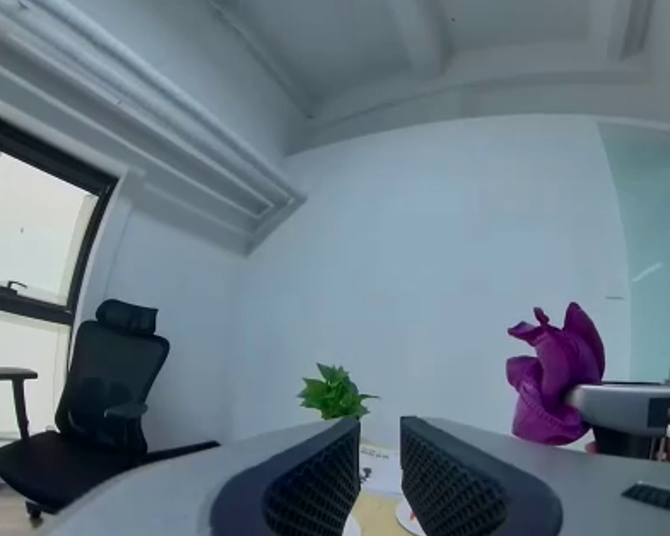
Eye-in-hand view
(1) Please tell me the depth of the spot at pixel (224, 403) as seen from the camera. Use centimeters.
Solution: Roughly 185.6cm
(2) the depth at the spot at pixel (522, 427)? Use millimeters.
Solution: Roughly 122mm
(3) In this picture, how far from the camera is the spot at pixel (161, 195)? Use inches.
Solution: Roughly 63.0in
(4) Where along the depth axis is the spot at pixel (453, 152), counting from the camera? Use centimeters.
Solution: Roughly 138.4cm
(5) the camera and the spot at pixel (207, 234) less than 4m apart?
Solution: Yes
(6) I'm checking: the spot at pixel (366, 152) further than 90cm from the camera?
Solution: Yes
